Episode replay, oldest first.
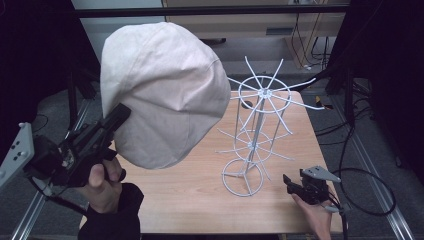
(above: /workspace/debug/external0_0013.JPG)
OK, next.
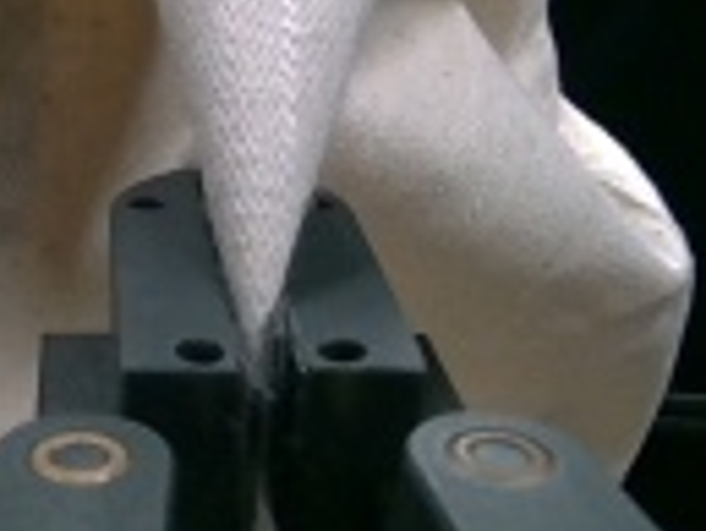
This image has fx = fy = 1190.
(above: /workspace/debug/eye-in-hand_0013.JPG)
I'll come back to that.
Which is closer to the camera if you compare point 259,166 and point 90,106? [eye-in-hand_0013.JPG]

Point 259,166

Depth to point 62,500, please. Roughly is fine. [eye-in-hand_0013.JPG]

7 centimetres

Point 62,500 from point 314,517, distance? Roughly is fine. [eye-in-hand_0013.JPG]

2 centimetres

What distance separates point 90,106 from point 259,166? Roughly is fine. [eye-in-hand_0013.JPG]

6 centimetres

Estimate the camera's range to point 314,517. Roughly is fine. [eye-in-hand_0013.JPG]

9 centimetres

